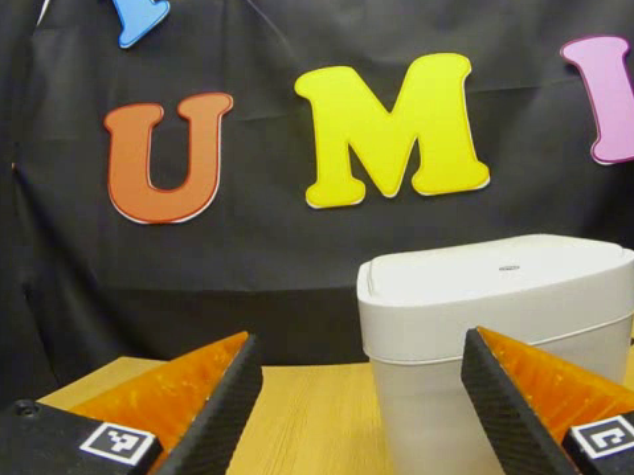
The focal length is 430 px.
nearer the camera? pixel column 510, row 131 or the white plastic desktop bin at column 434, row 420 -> white plastic desktop bin at column 434, row 420
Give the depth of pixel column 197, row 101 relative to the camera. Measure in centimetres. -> 75.4
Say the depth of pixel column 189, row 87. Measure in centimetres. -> 76.7
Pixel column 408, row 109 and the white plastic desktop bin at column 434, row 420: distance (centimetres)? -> 60.5
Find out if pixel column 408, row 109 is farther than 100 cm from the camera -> Nope
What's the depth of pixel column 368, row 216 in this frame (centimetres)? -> 71.4
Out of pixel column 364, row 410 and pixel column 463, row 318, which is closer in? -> pixel column 463, row 318
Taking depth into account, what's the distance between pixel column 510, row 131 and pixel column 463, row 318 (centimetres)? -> 58.1
